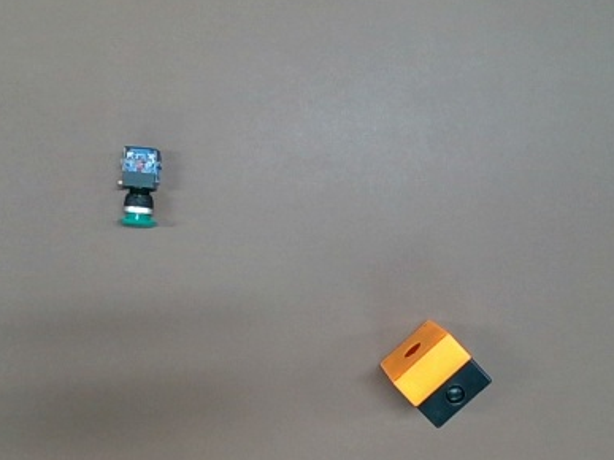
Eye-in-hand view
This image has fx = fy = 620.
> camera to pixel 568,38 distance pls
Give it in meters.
0.662 meters
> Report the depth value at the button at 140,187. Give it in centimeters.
62.4 centimeters
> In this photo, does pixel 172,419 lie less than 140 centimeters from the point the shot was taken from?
yes
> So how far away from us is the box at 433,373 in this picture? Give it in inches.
23.4 inches
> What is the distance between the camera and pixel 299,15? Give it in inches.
25.4 inches
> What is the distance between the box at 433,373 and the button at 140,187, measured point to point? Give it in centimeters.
34.6 centimeters
